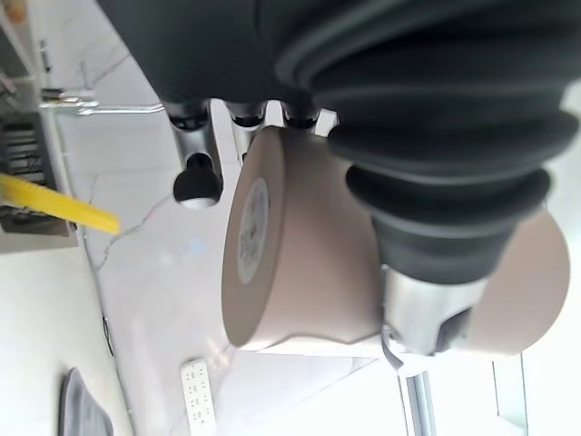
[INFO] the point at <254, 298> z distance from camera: 10 centimetres
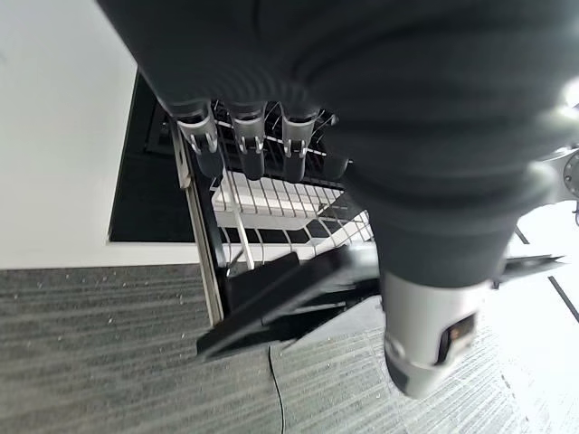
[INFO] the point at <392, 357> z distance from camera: 10 centimetres
